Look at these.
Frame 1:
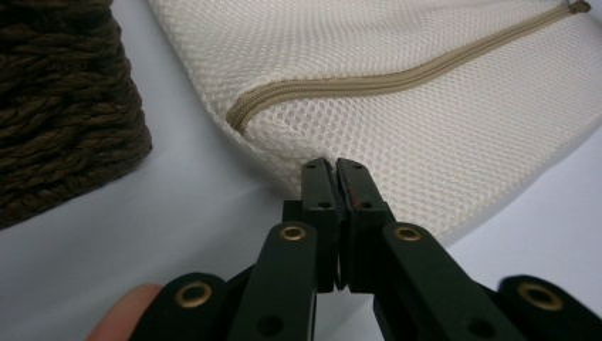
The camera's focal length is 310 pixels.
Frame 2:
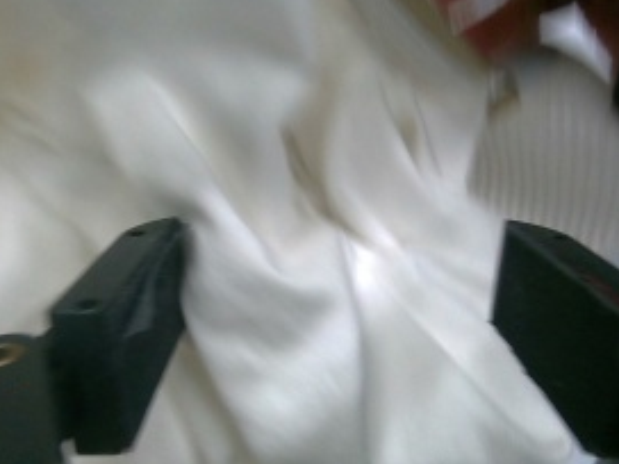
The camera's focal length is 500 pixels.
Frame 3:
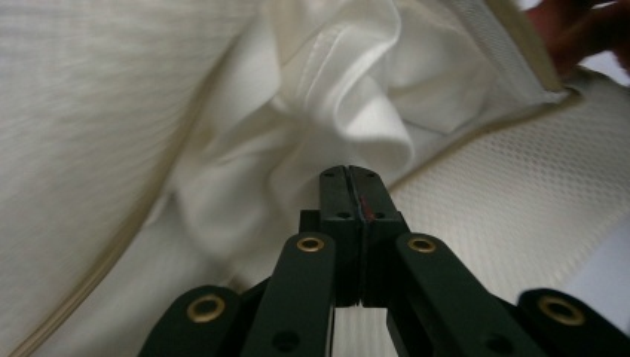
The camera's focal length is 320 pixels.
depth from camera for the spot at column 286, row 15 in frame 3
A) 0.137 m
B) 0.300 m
A
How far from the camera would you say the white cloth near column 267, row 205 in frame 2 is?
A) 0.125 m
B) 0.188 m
A
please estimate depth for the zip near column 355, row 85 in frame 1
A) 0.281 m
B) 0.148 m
B
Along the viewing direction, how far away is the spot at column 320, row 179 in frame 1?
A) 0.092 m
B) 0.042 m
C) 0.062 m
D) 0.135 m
A
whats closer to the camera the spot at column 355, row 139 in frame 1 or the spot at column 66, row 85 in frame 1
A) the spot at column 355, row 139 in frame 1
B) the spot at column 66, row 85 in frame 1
B
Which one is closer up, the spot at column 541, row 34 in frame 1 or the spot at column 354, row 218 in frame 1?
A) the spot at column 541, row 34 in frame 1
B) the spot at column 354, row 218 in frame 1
B
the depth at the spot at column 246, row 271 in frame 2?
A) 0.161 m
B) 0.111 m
B
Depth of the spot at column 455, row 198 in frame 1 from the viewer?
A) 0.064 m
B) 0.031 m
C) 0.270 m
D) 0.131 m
D
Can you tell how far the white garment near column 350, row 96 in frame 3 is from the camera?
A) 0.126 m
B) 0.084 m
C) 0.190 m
A
